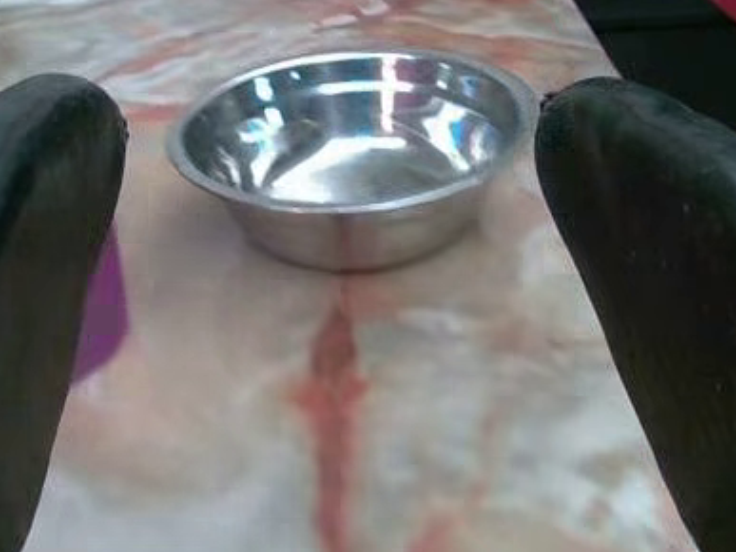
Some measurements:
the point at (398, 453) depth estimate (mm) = 223
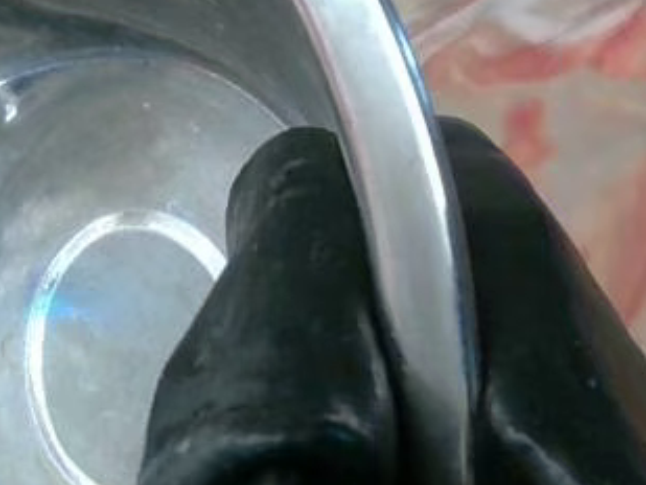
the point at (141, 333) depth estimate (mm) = 131
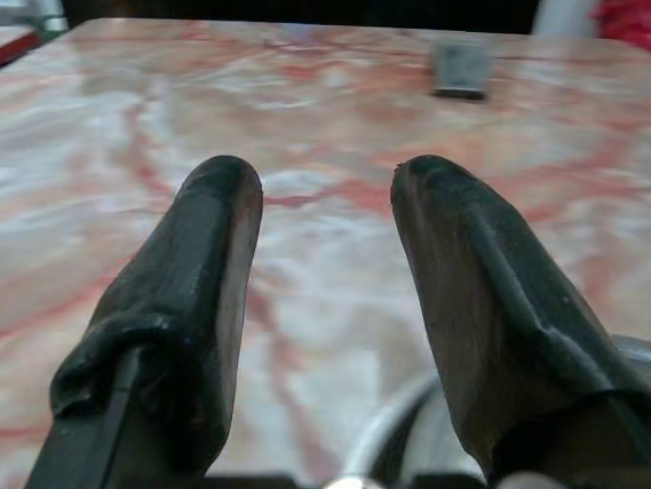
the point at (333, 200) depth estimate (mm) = 329
